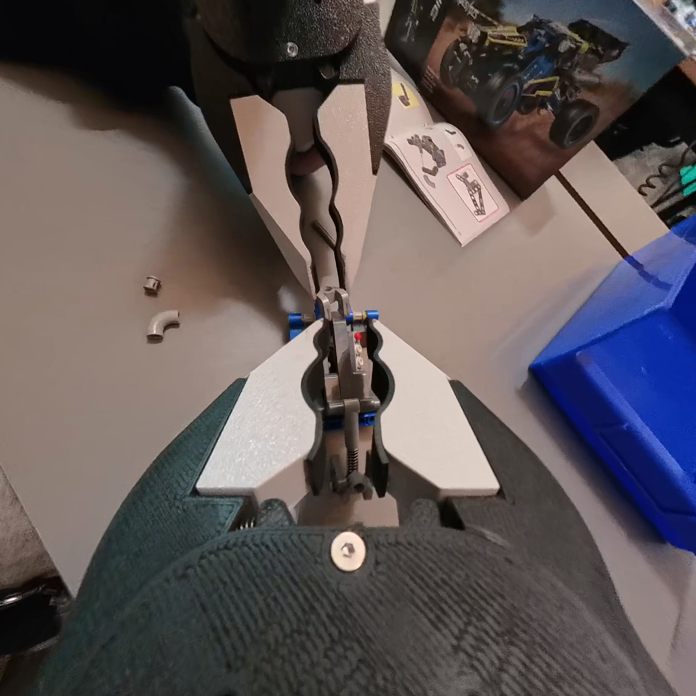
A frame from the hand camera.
Prompt: Estimate how far from the lens the surface at 682,427 is. A rough figure will do.
Response: 0.30 m

Prompt: Compared with the surface at 336,209, is the surface at 421,449 closer to the camera?
Response: yes

Prompt: which one is more distant the surface at 682,513 or the surface at 350,44
Response: the surface at 682,513

Prompt: I'd like to know the distance between the surface at 421,449 and the surface at 336,209. A rough figure will do.
Response: 0.13 m

Prompt: Find the distance between the surface at 19,442 and the surface at 682,513. A rough figure will do.
Response: 0.40 m

